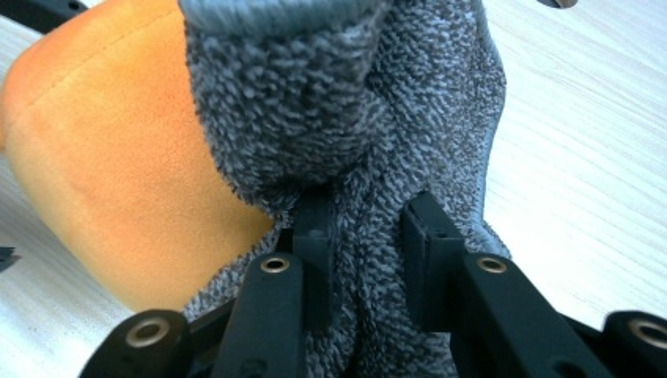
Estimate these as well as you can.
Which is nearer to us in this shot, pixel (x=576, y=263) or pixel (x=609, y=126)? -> pixel (x=576, y=263)
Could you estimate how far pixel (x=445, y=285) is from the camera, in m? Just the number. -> 0.07
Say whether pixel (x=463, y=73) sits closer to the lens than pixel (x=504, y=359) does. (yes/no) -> No
